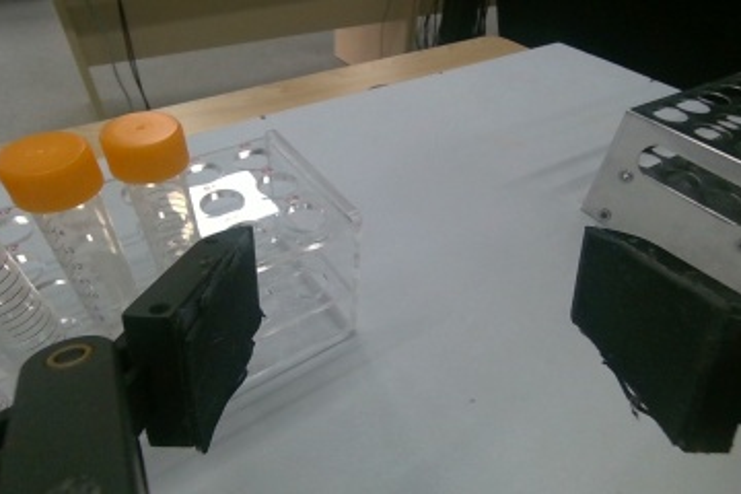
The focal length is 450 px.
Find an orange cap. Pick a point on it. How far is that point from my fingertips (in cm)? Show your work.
Where the fingertips would meet: at (409, 255), depth ≈ 11.2 cm
Orange cap: at (48, 169), depth ≈ 10.5 cm
Ahead = object depth − fingertip depth = 10.5 − 11.2 = -0.7 cm
Right of the fingertips ≈ -8.6 cm
Down from the fingertips ≈ -2.0 cm
Straight-line distance = √(ahead² + right² + down²) = √((-0.7)² + (-8.6)² + (-2.0)²) = 8.9 cm
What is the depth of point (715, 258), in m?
0.242
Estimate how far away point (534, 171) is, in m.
0.337
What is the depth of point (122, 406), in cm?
5.3
